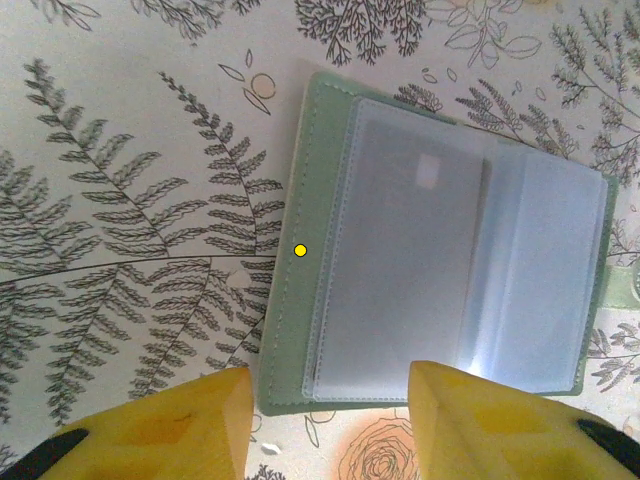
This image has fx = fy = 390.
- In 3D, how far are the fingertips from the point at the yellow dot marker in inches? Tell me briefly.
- My estimate: 1.5 in.
